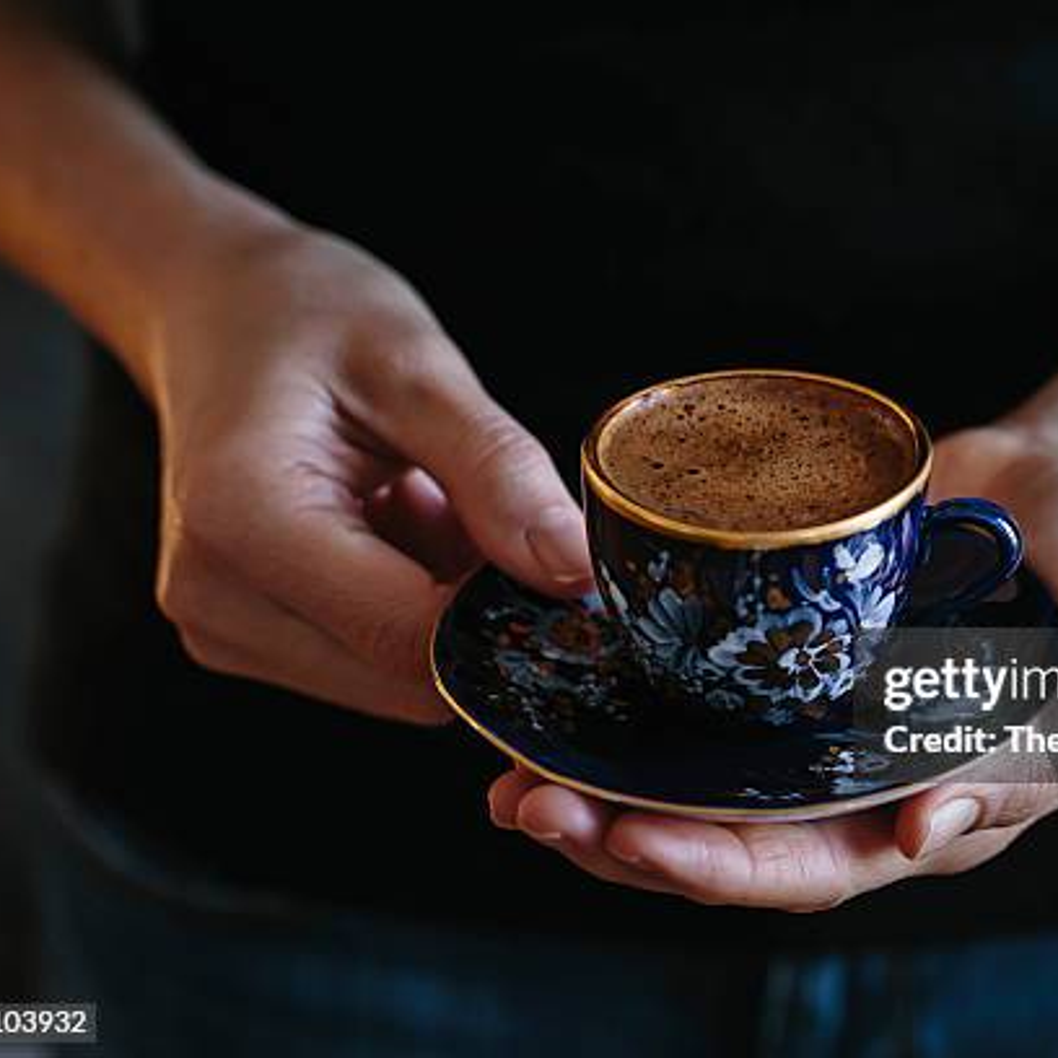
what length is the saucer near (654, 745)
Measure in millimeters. Around 102 mm.
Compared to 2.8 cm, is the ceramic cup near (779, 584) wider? Yes.
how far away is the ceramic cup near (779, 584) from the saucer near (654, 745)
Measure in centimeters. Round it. Around 4 cm.
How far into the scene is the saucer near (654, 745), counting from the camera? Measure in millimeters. Around 475 mm.
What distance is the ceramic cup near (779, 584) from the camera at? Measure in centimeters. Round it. Around 46 cm.
